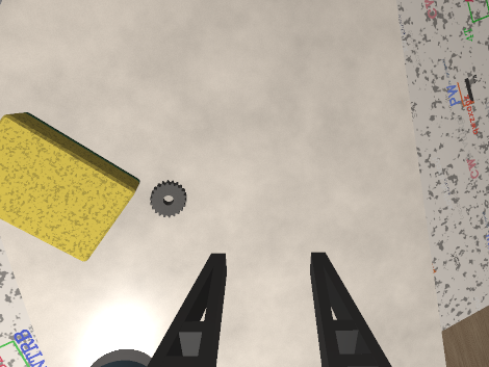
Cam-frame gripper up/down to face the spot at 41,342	down
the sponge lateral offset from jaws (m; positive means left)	+0.16
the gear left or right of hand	left
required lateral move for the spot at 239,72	left
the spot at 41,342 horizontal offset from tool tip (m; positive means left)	+0.20
